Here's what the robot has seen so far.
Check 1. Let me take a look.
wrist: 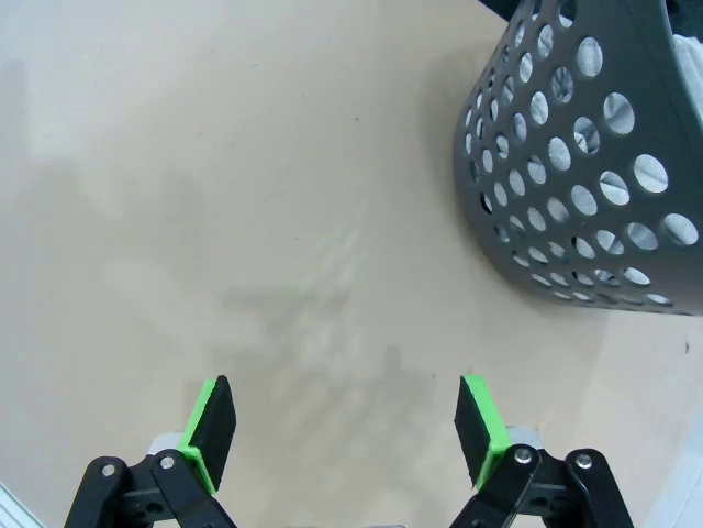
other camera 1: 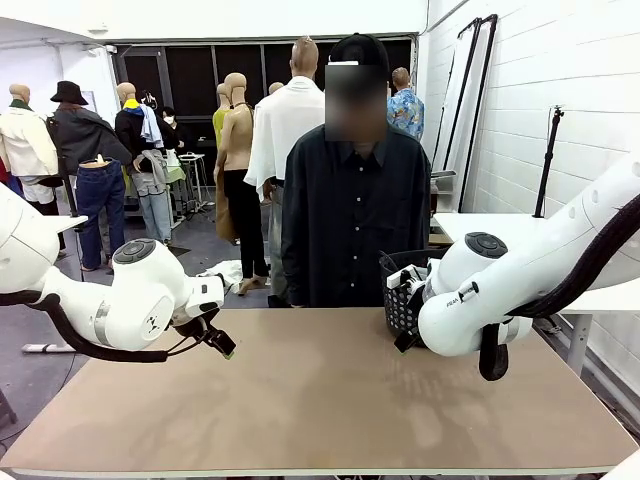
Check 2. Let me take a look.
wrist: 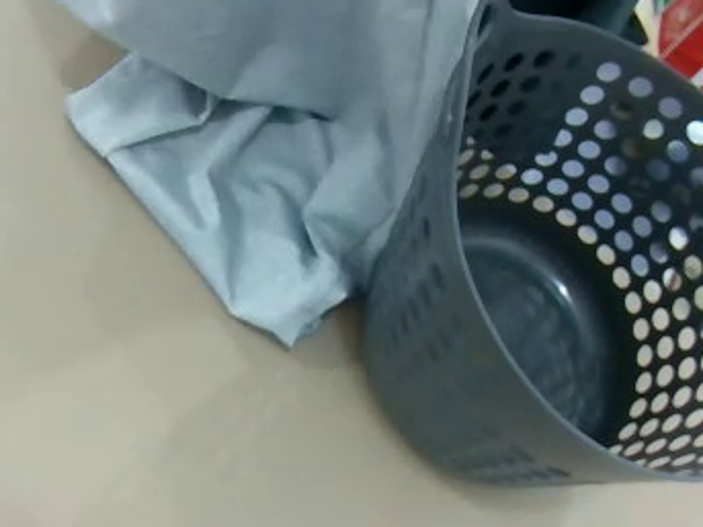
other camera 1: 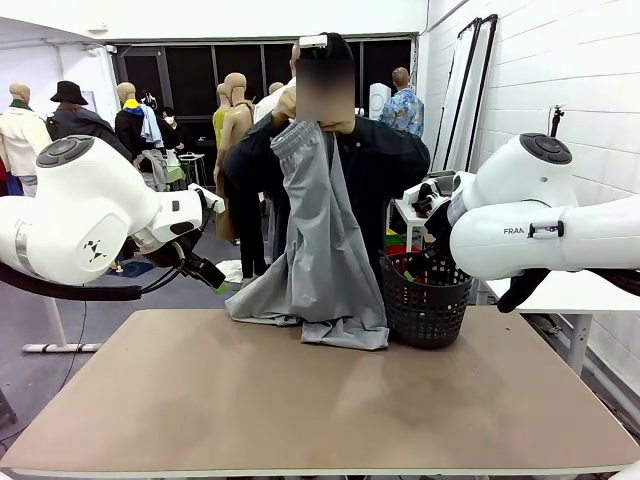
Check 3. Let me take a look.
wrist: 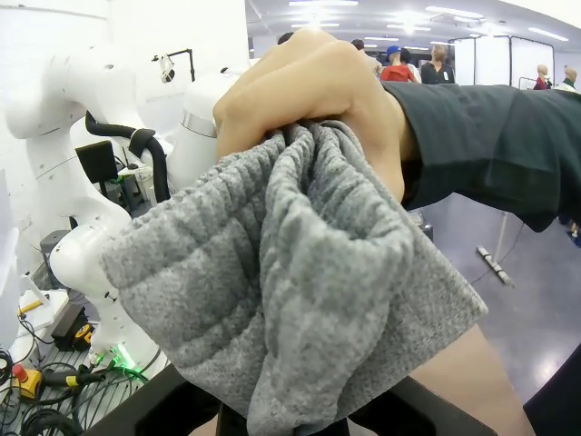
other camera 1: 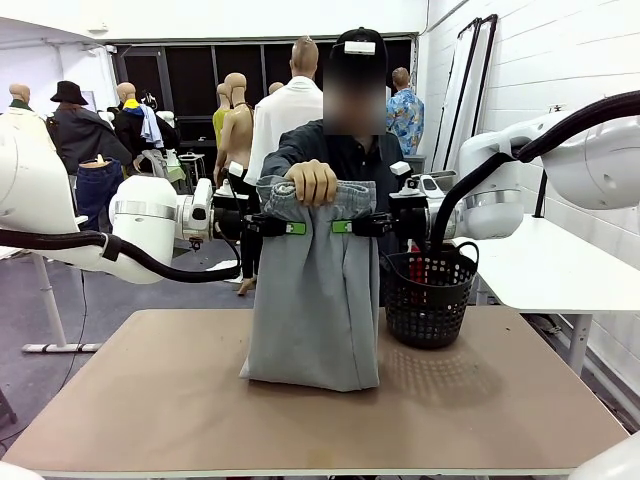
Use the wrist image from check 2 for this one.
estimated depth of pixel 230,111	51.7 centimetres
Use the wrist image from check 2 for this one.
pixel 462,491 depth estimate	46.3 centimetres
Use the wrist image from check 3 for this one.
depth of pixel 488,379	47.6 centimetres
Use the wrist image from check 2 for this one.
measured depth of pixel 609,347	51.7 centimetres
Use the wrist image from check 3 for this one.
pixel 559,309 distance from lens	160.7 centimetres
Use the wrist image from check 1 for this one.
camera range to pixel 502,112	17.4 centimetres
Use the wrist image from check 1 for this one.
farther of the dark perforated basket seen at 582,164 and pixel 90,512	The dark perforated basket seen at 582,164
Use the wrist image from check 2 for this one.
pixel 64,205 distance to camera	46.8 centimetres
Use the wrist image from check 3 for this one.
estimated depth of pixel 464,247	242.0 centimetres
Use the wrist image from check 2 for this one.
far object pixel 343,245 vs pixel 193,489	Pixel 343,245
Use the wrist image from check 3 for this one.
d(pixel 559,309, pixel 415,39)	556.5 centimetres
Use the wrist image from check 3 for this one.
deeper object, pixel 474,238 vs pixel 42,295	Pixel 474,238
